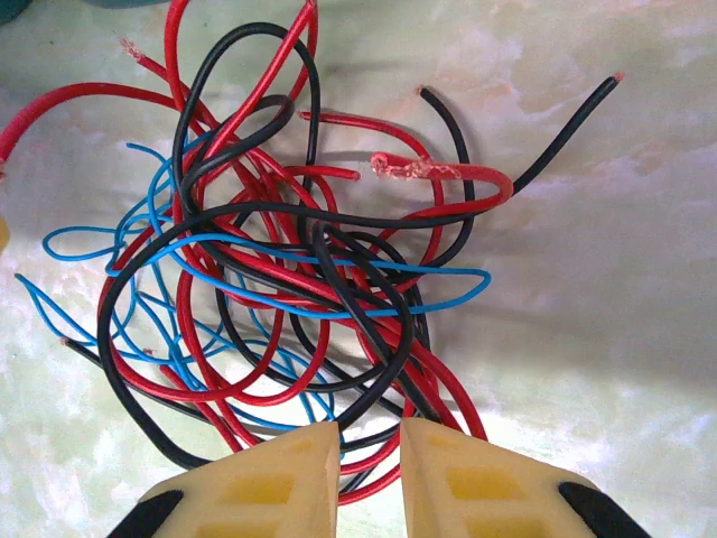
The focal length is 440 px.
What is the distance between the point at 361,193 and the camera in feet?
0.530

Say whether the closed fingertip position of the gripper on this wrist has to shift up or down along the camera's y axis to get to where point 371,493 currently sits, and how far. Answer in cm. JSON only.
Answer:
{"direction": "down", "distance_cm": 3.9}

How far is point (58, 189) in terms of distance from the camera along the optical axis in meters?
0.213

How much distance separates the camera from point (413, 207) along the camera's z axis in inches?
6.11

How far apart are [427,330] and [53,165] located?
200 millimetres

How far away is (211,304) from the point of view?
0.610 feet

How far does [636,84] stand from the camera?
131 millimetres

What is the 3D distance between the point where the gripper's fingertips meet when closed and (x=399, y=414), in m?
0.066

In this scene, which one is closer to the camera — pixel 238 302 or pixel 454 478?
pixel 454 478

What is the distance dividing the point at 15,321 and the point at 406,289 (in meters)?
0.214

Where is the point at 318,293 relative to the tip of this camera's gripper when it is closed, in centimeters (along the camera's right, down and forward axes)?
(-1.4, -3.0, 3.1)

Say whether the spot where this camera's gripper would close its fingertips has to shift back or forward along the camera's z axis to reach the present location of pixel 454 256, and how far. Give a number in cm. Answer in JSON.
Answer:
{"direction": "forward", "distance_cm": 5.0}

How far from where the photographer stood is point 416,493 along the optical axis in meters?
0.067

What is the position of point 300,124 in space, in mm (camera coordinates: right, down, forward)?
(-24, -56, 169)

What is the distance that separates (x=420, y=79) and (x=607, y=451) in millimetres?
138

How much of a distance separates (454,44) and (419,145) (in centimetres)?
3.6

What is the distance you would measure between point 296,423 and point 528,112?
0.470ft

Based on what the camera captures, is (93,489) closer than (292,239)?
No

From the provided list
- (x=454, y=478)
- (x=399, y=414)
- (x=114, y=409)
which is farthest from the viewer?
(x=114, y=409)

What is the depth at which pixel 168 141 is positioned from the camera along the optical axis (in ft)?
0.623

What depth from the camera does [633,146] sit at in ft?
0.433

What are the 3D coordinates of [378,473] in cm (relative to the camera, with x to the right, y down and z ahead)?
(0.6, 7.7, 16.4)

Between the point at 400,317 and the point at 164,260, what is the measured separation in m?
0.126

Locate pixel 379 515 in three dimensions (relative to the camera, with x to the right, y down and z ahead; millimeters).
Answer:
(7, 93, 164)

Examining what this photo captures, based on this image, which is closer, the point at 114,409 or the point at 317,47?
the point at 317,47

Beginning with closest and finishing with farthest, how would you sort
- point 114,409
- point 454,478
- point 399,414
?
point 454,478
point 399,414
point 114,409

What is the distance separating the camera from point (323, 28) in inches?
6.45
